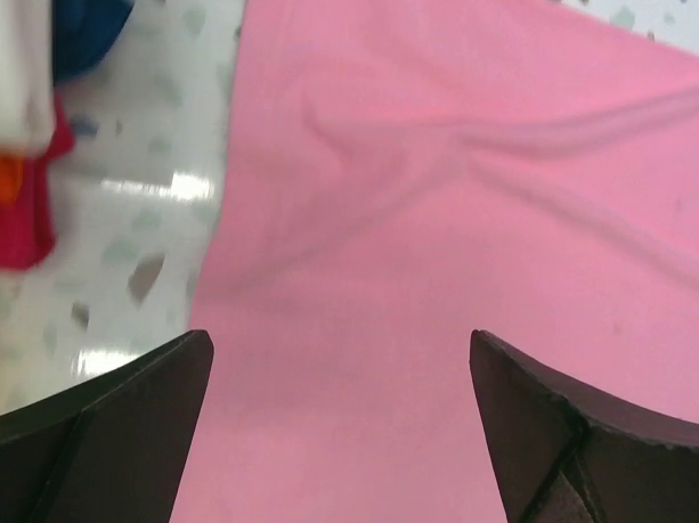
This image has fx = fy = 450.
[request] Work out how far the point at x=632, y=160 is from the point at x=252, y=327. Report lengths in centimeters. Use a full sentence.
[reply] The point at x=632, y=160 and the point at x=252, y=327 sit about 25.5 centimeters from each other.
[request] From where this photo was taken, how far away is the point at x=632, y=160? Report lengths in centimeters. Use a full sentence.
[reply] The distance from the camera to the point at x=632, y=160 is 27.5 centimeters.
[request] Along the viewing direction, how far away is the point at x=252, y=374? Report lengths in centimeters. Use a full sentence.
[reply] The point at x=252, y=374 appears at a camera distance of 24.5 centimeters.
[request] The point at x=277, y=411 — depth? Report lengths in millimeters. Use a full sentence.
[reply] The point at x=277, y=411 is at a depth of 250 millimeters.
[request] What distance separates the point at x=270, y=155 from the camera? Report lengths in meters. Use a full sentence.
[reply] The range from the camera to the point at x=270, y=155 is 0.236 meters.
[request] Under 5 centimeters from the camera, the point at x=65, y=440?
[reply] No
